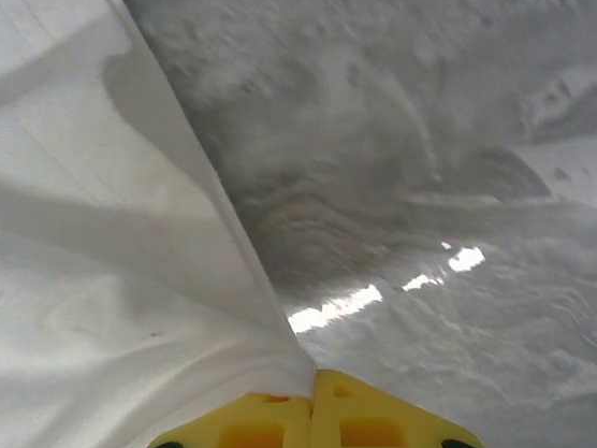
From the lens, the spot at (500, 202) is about eleven centimetres away.
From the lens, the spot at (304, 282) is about twelve centimetres away.
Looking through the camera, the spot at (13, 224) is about eleven centimetres away.
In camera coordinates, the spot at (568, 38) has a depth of ten centimetres.
